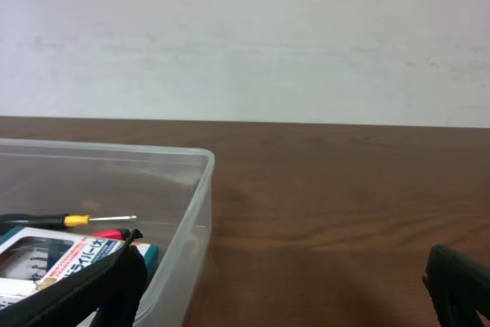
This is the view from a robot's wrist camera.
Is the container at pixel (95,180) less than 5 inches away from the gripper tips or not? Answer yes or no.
no

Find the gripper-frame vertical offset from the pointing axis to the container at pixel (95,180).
The up/down move of the end effector in its own frame that lines it up with the container at pixel (95,180) is 3.0 inches down.

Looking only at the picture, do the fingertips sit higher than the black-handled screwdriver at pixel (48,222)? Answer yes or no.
No.

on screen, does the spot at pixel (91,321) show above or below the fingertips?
The spot at pixel (91,321) appears below the fingertips in the camera image.

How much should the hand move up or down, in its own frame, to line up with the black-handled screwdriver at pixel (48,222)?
In the gripper's own frame, the vertical correction needed to align with the black-handled screwdriver at pixel (48,222) is 4.6 inches down.

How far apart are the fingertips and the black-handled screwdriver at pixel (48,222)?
The fingertips are 13.1 inches from the black-handled screwdriver at pixel (48,222).

